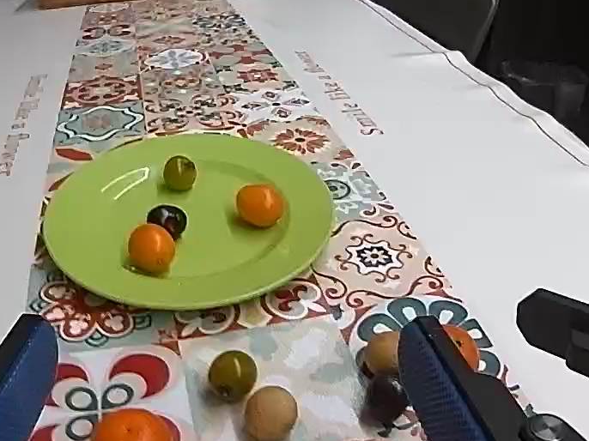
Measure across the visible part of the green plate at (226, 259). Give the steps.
Actual size: about 21.3 cm
Edge pixels: (44, 221), (332, 221)
Size in the image = 332 - 44 = 288 px
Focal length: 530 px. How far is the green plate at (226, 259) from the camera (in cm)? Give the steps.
Depth = focal length * actual size / size in the image = 530 * 21.3 / 288 = 39.2 cm
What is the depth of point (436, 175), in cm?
46.5
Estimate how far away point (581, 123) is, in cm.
140.3
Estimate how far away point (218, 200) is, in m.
0.428
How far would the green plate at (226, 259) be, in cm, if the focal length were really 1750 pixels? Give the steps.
Depth = focal length * actual size / size in the image = 1750 * 21.3 / 288 = 129.4 cm
